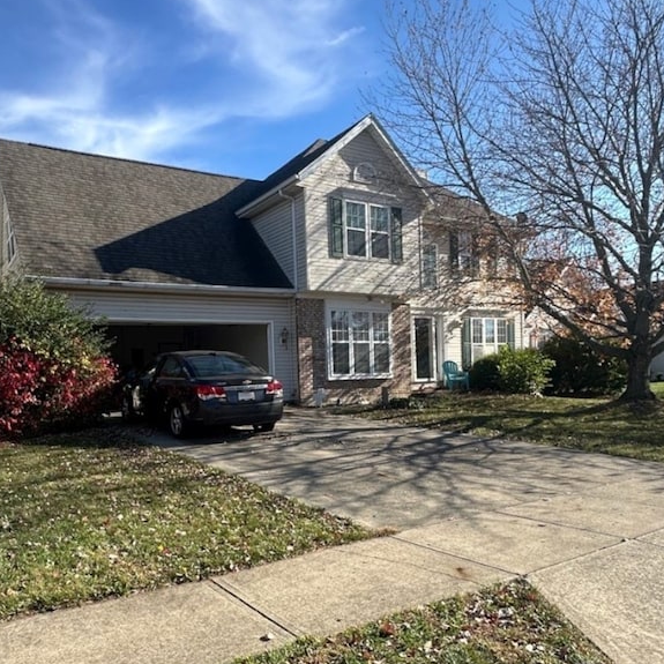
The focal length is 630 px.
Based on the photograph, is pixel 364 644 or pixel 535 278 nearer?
pixel 364 644

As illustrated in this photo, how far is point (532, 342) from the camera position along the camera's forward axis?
25211mm

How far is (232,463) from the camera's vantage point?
9055 mm

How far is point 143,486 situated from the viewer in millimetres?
7429

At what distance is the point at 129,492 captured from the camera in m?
7.13

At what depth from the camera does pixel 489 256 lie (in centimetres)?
1659

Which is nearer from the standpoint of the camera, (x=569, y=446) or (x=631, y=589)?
(x=631, y=589)

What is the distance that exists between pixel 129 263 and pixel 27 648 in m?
13.1

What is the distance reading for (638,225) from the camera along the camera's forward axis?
14.3 metres

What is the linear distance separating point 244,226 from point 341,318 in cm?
431

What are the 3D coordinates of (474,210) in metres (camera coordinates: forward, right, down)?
(16.16, 3.67, -3.14)

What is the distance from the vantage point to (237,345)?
20072mm

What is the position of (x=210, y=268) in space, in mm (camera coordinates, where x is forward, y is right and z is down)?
(16956, -3261, -1712)

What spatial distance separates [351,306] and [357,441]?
7976 mm

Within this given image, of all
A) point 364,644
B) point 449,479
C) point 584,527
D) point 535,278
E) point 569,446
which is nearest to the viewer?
point 364,644

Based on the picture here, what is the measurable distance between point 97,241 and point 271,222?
199 inches

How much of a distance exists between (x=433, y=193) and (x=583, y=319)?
211 inches

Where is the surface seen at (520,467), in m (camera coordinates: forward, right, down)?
(8.94, 2.68, 1.92)

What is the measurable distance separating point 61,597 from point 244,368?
25.7 ft

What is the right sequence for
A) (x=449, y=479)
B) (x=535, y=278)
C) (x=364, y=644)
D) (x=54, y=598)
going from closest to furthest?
(x=364, y=644)
(x=54, y=598)
(x=449, y=479)
(x=535, y=278)

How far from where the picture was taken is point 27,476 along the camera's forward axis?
26.4 ft

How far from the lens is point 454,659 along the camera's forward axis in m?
3.37

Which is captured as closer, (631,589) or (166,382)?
(631,589)
